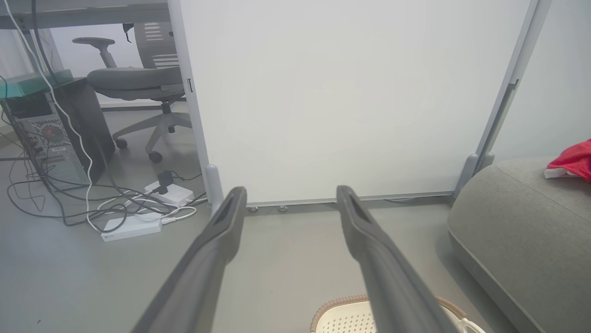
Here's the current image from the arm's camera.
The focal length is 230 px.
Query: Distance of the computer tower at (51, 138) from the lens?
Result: I'd estimate 91.7 cm.
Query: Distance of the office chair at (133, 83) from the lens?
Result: I'd estimate 123.8 cm.
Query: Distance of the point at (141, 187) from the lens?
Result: I'd estimate 108.8 cm.
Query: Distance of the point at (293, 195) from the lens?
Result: I'd estimate 84.3 cm.
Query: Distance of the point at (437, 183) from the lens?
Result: I'd estimate 89.4 cm.
